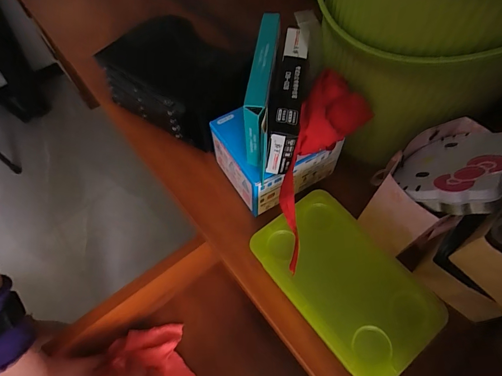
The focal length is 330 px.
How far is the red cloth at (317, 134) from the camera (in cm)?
33.8
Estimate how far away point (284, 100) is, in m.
0.335
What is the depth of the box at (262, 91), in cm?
34.7
